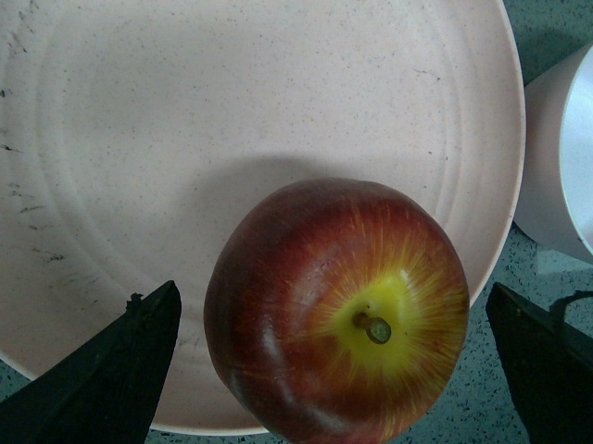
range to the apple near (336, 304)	88mm
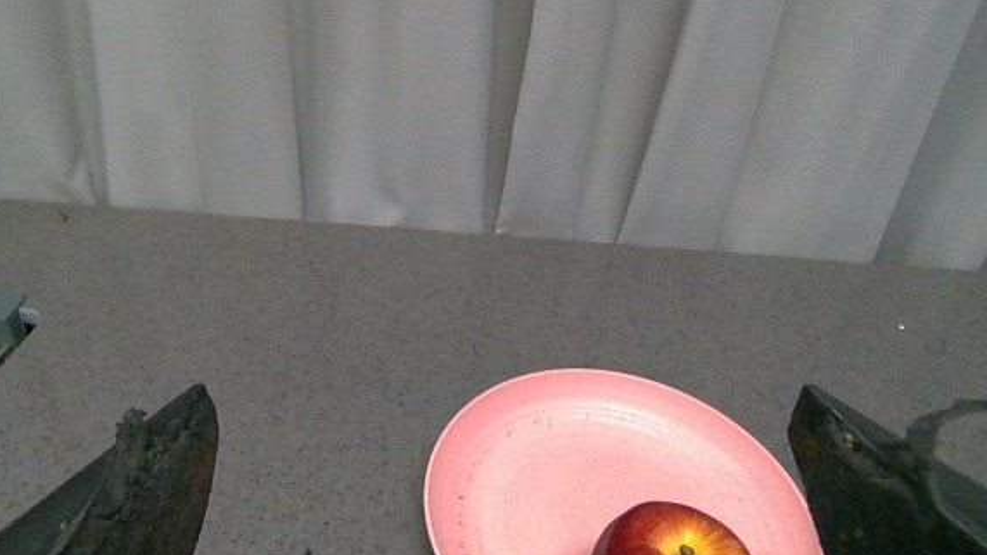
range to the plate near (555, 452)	458mm
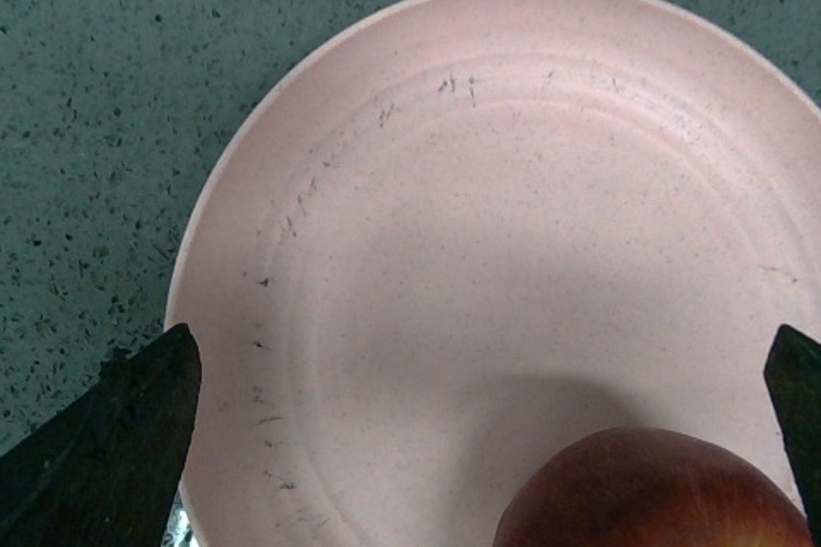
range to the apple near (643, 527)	138mm
